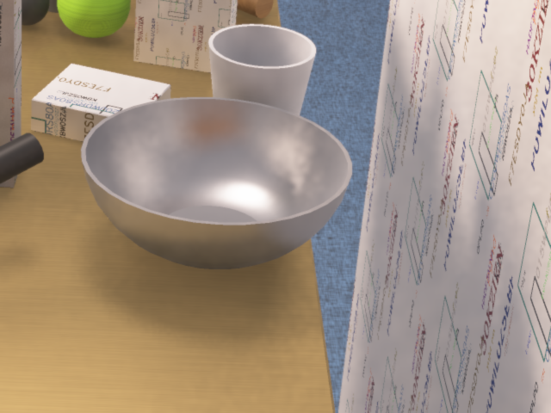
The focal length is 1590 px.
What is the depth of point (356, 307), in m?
1.883
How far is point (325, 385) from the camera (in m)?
0.965
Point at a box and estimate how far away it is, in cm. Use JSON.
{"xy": [89, 100], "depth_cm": 121.8}
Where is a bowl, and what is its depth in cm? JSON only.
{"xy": [215, 179], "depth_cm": 115.3}
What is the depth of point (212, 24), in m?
1.322
